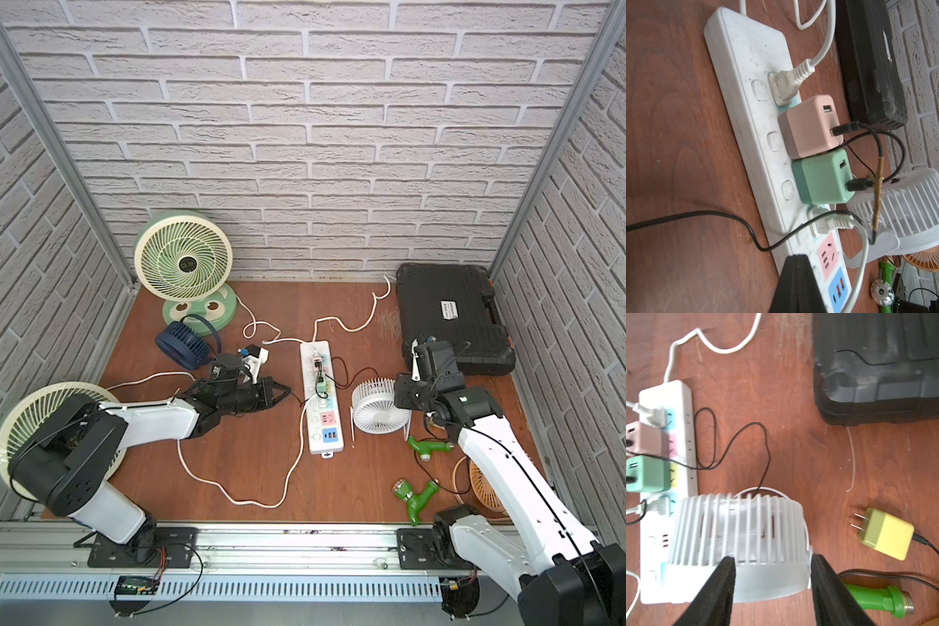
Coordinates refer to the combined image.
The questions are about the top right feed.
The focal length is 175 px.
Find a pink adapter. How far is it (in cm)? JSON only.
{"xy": [809, 127], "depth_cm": 14.1}
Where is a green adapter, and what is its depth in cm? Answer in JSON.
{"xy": [822, 179], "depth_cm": 14.7}
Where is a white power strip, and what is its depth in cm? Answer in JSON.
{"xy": [746, 108], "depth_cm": 13.9}
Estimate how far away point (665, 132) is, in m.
0.113
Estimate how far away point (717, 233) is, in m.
0.130
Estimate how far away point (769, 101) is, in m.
0.155
